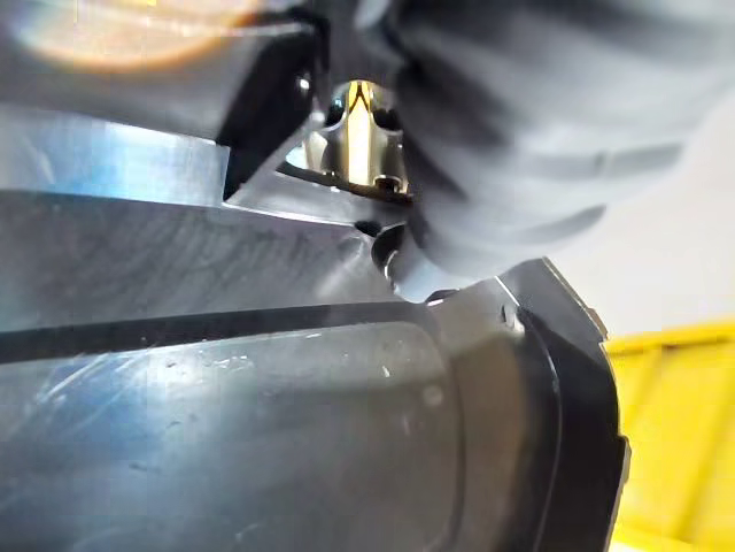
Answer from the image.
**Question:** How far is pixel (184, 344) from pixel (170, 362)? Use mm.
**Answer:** 7 millimeters

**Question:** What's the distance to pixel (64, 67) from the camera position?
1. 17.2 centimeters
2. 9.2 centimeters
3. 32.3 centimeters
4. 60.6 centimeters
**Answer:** 2.

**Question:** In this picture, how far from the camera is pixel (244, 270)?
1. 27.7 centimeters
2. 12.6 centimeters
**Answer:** 2.

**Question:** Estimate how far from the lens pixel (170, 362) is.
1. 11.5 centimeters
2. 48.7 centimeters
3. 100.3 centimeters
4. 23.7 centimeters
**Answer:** 1.

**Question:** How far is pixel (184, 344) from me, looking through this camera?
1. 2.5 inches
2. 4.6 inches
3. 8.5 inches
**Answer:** 2.

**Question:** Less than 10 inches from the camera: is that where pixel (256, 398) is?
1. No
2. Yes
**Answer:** 2.

